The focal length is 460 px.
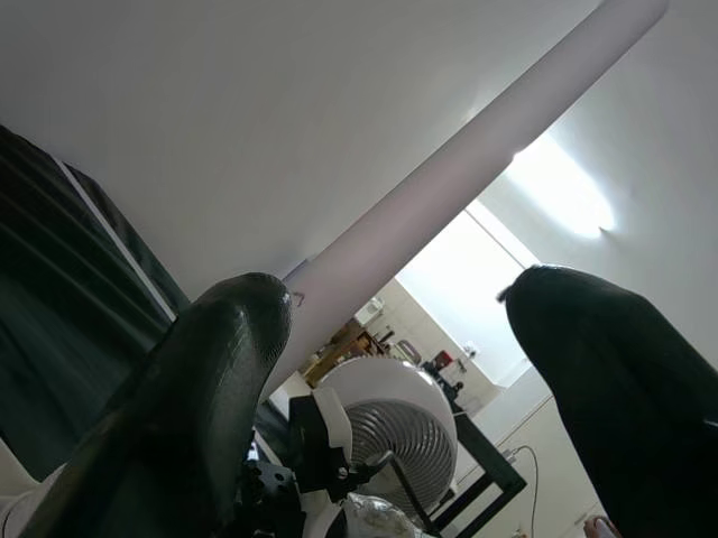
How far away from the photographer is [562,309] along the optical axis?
83mm

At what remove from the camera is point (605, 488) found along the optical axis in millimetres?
74

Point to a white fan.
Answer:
(381, 426)

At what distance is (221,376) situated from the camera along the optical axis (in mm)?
66

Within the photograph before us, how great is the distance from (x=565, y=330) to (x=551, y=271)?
17 millimetres

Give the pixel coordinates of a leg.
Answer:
(449,202)

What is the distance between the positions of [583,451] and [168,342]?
7.1 centimetres

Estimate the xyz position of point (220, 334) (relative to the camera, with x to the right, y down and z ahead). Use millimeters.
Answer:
(-22, 10, 70)

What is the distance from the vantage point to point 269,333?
90 mm

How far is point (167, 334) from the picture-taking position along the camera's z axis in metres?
0.07

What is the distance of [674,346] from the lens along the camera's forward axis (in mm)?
65

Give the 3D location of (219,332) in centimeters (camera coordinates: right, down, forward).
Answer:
(-2.2, 0.9, 7.0)

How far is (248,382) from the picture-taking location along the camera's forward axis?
3.06 inches

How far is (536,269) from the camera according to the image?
99mm
